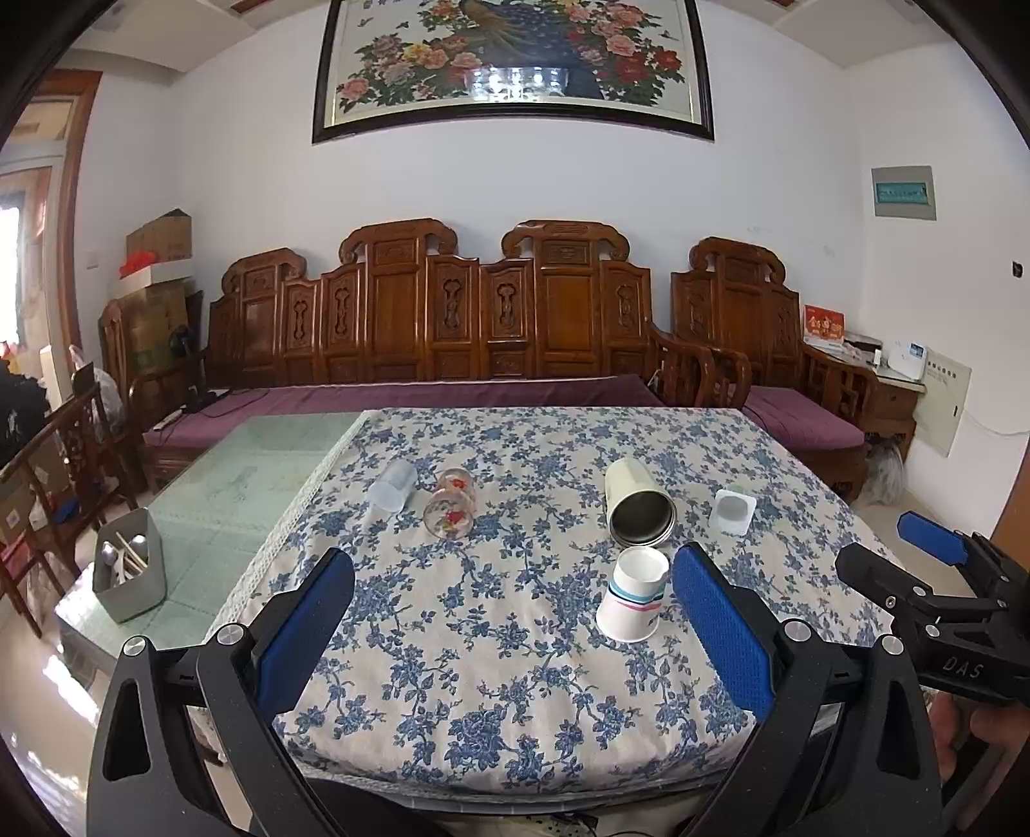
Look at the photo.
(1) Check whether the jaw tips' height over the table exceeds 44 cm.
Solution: no
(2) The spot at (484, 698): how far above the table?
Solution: 0.0 cm
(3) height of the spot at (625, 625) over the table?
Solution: 2.5 cm
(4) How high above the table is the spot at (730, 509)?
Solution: 3.5 cm
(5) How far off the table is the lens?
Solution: 34.7 cm
